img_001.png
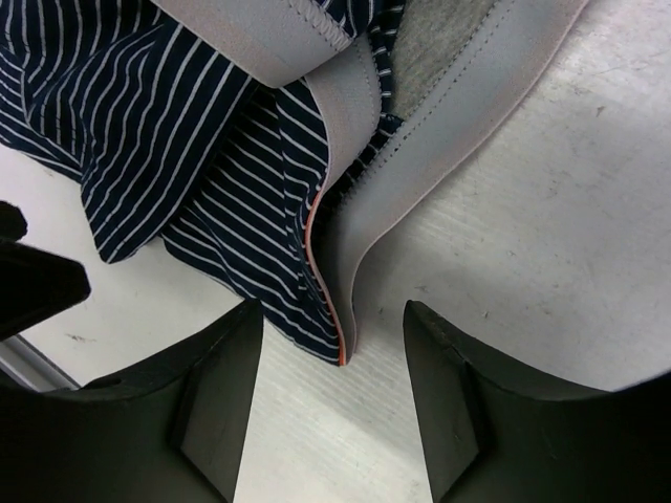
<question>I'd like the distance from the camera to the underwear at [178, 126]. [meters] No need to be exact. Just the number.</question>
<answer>0.15</answer>
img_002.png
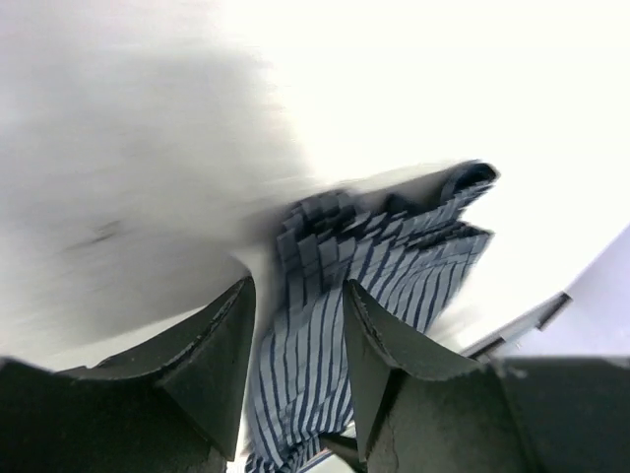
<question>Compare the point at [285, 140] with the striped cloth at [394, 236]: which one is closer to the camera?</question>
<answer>point at [285, 140]</answer>
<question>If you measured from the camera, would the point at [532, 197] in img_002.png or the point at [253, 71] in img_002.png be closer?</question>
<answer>point at [253, 71] in img_002.png</answer>
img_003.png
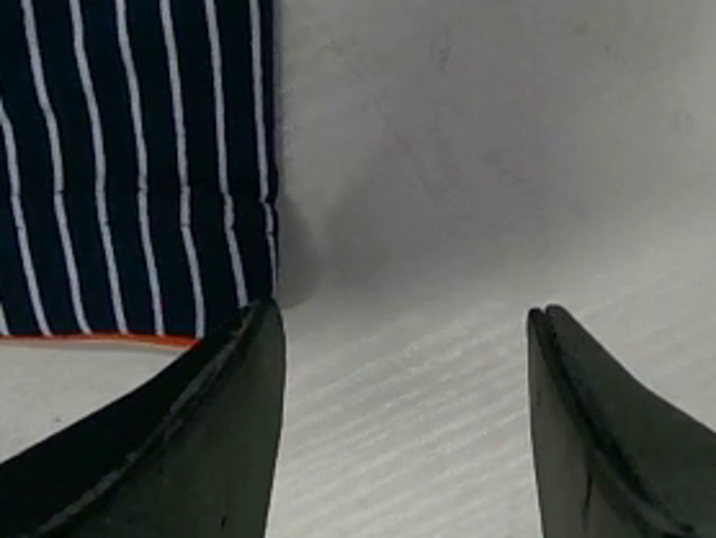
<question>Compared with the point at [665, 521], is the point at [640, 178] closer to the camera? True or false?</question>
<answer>False</answer>
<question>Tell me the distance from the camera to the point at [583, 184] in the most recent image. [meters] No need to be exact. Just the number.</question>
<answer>0.17</answer>
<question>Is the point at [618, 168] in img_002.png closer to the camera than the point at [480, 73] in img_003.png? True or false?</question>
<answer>False</answer>
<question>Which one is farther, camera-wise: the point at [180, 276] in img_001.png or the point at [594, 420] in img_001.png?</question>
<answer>point at [180, 276] in img_001.png</answer>
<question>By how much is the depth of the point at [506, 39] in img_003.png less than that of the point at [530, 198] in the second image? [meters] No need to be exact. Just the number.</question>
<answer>0.11</answer>
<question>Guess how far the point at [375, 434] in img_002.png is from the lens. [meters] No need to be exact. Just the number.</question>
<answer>0.08</answer>
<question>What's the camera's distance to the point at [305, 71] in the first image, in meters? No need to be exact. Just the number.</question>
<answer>0.12</answer>
